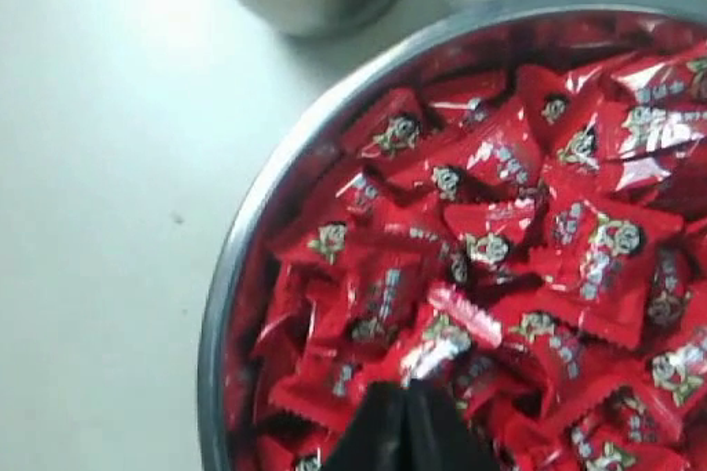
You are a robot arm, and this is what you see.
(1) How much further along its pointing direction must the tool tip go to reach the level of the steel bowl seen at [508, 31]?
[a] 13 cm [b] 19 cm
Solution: a
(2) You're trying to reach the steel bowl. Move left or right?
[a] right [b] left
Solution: a
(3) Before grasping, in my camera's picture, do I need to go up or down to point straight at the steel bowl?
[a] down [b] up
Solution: b
